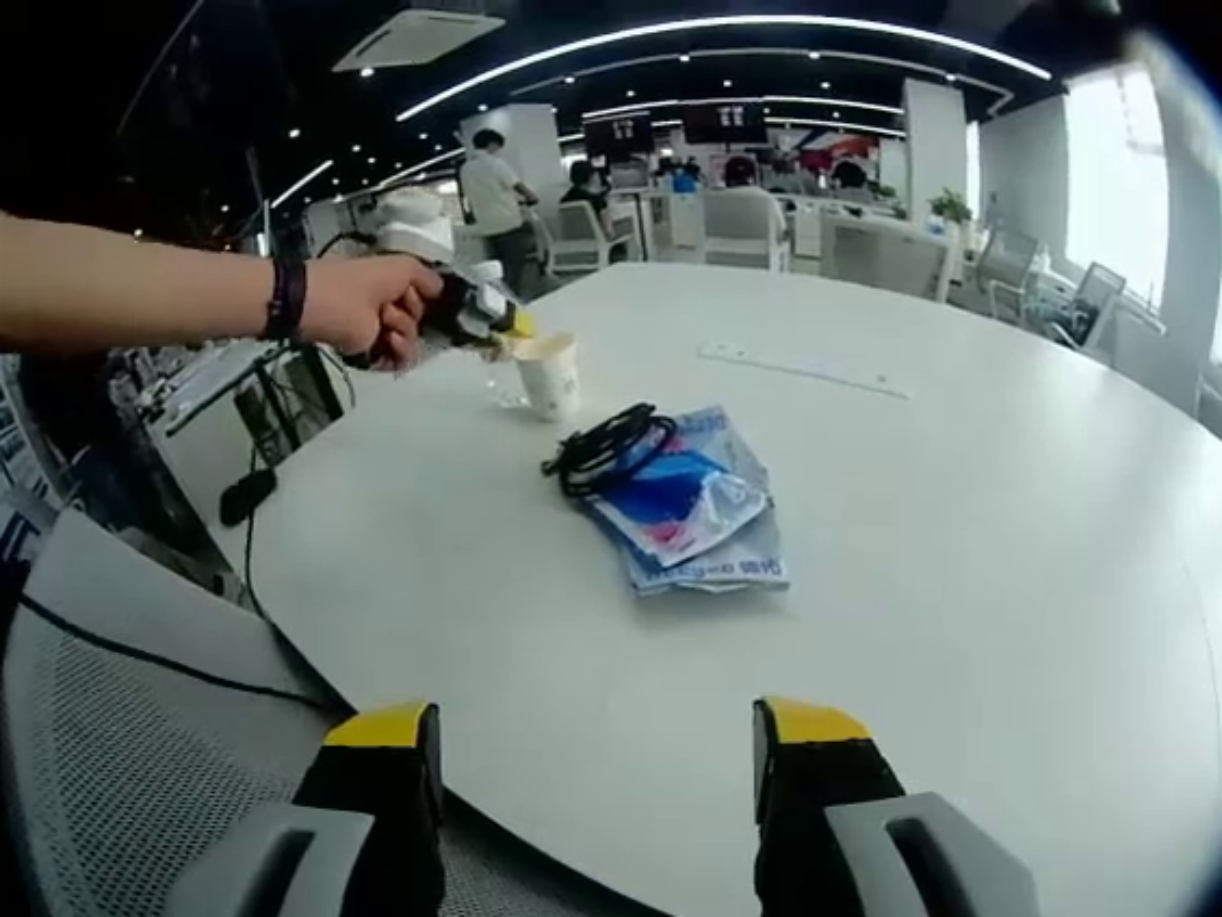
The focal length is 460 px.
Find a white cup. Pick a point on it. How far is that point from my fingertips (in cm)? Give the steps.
Where the fingertips would meet: pixel (631, 697), depth ≈ 12.8 cm
White cup: pixel (549, 373), depth ≈ 47.0 cm
Ahead = object depth − fingertip depth = 47.0 − 12.8 = 34.2 cm
Right of the fingertips ≈ -5.9 cm
Down from the fingertips ≈ -20.0 cm
Distance = √(ahead² + right² + down²) = √(34.2² + (-5.9)² + (-20.0)²) = 40.1 cm
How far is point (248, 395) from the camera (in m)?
1.454
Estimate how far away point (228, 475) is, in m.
1.456
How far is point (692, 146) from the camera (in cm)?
243.6
